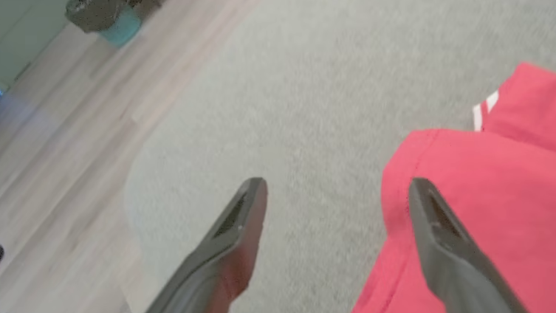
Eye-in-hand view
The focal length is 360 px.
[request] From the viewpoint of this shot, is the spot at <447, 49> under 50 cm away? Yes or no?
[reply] Yes
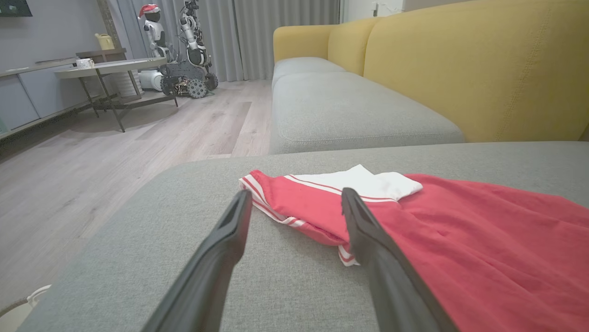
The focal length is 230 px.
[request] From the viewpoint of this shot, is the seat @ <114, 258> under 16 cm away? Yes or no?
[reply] No
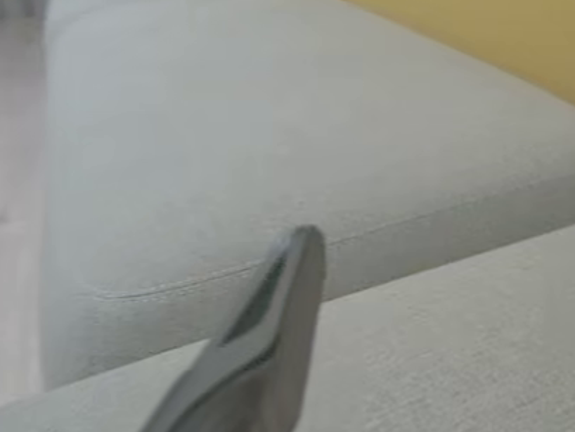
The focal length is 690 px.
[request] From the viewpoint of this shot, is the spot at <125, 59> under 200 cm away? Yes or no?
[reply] Yes
